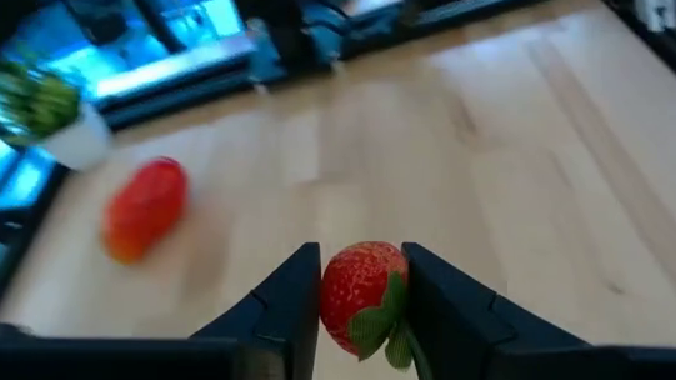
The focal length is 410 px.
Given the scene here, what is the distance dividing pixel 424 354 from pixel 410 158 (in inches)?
12.58

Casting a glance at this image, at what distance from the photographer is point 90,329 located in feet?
1.247

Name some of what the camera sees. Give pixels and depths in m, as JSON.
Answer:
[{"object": "table", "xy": [145, 206], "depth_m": 0.400}, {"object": "red strawberry", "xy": [362, 298], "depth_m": 0.090}]

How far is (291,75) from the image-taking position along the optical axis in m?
0.518

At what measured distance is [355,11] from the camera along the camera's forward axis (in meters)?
0.562

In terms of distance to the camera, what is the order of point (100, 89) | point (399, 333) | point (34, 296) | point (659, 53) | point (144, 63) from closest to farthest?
point (399, 333) → point (659, 53) → point (34, 296) → point (100, 89) → point (144, 63)

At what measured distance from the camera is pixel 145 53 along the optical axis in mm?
2875

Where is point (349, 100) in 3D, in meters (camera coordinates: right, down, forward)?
(0.012, -0.105, 0.476)

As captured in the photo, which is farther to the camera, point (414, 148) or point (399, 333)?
point (414, 148)

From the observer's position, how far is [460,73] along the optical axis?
0.448m

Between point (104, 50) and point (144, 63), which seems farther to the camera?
point (104, 50)

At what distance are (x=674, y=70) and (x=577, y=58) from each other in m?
0.077

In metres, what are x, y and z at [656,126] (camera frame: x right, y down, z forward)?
(0.257, -0.051, 0.336)

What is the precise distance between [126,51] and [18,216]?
299.3cm

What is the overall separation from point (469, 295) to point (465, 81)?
0.402 metres

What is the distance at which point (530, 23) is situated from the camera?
465 mm

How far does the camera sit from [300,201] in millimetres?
401

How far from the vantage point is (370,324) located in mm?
89
